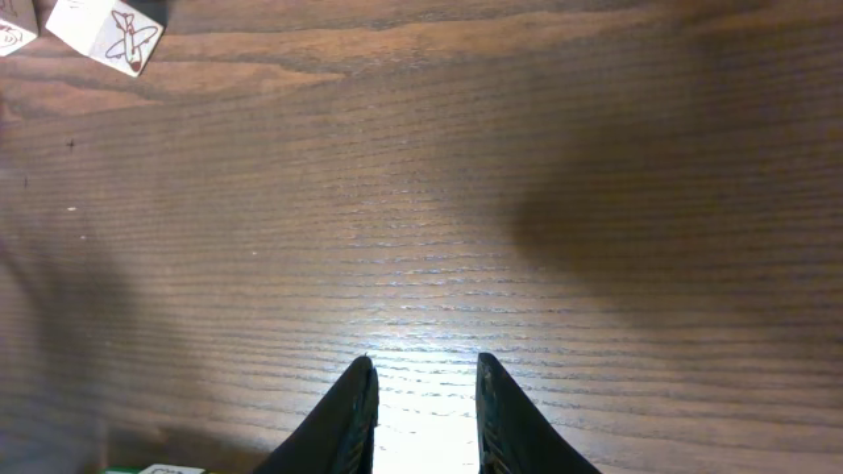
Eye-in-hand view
> If someone crossed the airplane drawing at pixel <136, 38> over to the gripper's opposite side, would it move right or left as seen by the camera?
right
> With respect to the cream cube at pixel <21, 30>, does a leftward slide of the gripper in the camera image move it away from it or toward it?
toward it
> If this photo were flipped vertically, would the cream cube at pixel <21, 30> appear on the right or left side of the gripper?
left
